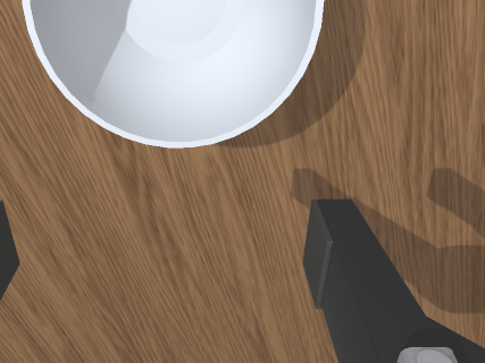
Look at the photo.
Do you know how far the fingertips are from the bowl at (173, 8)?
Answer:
Approximately 14.2 cm.
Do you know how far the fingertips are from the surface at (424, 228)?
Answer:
Approximately 23.1 cm.
